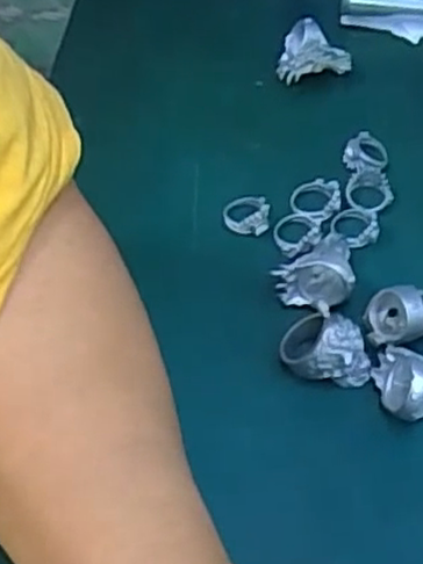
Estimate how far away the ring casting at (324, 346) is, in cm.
31.6
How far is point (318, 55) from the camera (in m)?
0.410
